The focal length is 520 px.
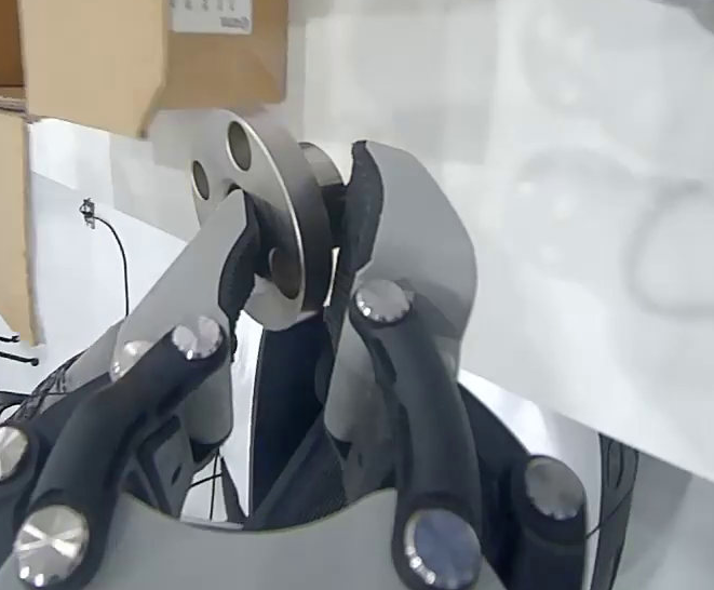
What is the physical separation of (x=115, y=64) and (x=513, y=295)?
0.199 meters

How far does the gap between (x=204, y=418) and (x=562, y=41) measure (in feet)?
0.657

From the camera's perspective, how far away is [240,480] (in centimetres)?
93.4

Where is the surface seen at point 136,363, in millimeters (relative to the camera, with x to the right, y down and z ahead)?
(-35, 12, 82)

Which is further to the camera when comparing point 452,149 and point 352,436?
point 452,149

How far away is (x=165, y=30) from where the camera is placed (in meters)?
0.130

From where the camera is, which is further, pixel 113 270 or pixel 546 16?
pixel 113 270

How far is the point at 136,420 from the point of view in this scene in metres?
0.075

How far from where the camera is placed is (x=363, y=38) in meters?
0.265

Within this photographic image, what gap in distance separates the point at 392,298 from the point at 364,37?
222mm

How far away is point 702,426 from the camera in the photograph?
21.9 cm

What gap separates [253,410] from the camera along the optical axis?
841mm

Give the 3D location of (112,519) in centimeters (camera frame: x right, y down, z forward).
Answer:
(-3.0, 2.8, 6.4)

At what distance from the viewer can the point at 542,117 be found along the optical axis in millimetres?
220

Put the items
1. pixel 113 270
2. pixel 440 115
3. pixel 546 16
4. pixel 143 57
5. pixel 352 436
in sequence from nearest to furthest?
pixel 352 436
pixel 143 57
pixel 546 16
pixel 440 115
pixel 113 270

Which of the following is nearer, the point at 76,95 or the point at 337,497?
the point at 76,95

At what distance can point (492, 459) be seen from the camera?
0.082 m

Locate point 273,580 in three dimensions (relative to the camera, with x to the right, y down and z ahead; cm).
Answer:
(-0.9, 3.1, 6.2)

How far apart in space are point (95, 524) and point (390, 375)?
1.72 inches

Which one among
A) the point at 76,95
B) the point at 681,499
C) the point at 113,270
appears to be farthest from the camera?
the point at 113,270

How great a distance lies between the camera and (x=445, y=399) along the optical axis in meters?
0.079

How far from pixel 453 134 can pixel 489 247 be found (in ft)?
0.188
